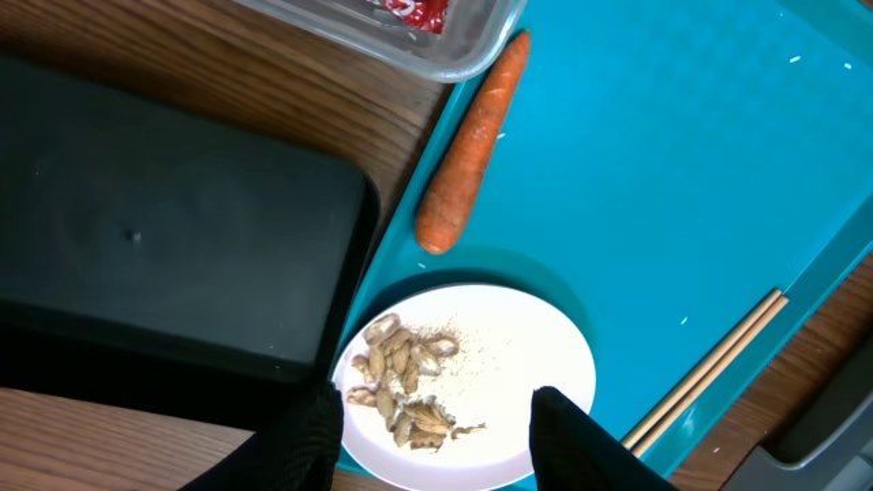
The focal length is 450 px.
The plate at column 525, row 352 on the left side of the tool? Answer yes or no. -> No
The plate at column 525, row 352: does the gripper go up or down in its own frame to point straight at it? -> down
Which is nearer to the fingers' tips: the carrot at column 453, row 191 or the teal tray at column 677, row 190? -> carrot
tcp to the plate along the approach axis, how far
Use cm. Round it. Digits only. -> 18
